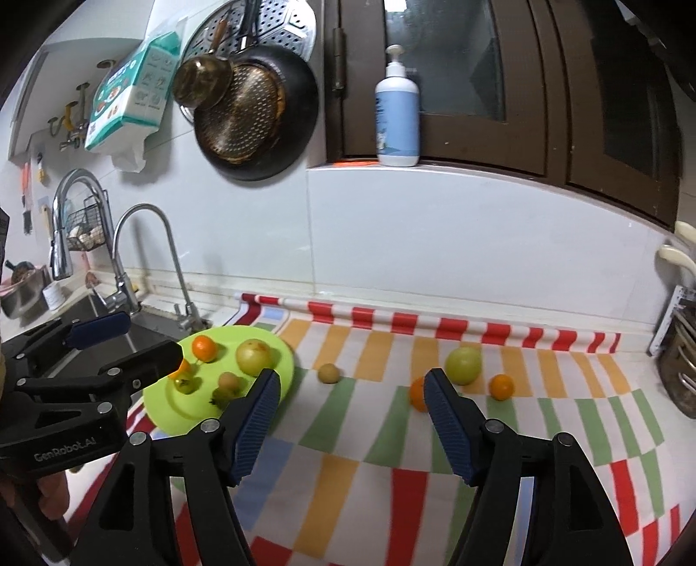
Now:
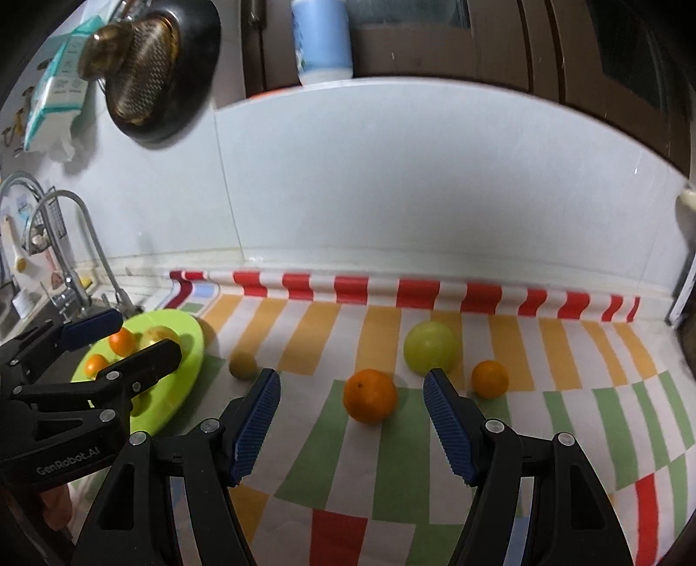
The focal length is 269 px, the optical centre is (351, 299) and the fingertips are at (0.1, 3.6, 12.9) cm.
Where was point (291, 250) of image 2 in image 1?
[358, 289]
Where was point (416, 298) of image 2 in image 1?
[450, 332]
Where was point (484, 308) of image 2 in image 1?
[497, 341]
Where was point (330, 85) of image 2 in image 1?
[405, 168]
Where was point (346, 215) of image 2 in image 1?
[405, 268]
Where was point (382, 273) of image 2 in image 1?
[426, 312]
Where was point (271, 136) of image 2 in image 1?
[355, 200]
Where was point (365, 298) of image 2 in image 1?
[412, 329]
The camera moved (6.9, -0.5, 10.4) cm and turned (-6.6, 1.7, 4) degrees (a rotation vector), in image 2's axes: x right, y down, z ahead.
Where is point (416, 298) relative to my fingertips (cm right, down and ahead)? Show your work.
Same point in image 1: (450, 332)
Lens distortion: too large to triangulate
Depth by eye ≈ 29.6 cm
Right of the camera = (x − centre x) × depth / focal length = (416 − 351) × 29.6 / 269 = 7.2 cm
Down from the camera = (y − centre y) × depth / focal length = (298 − 299) × 29.6 / 269 = -0.1 cm
Offset = (right, down, depth) − fingertips = (7.2, -0.1, 29.6) − (0.1, 3.6, 12.9) = (7.1, -3.7, 16.7) cm
Would the fingertips close on that exact spot? no
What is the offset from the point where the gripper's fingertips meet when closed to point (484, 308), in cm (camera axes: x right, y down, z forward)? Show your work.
Same point in image 1: (497, 341)
Lens distortion: too large to triangulate
Depth by eye ≈ 28.2 cm
Right of the camera ≈ 15.2 cm
Down from the camera ≈ 1.0 cm
Offset = (right, down, depth) − fingertips = (15.2, 1.0, 28.2) − (0.1, 3.6, 12.9) = (15.1, -2.6, 15.3) cm
Would the fingertips close on that exact spot? no
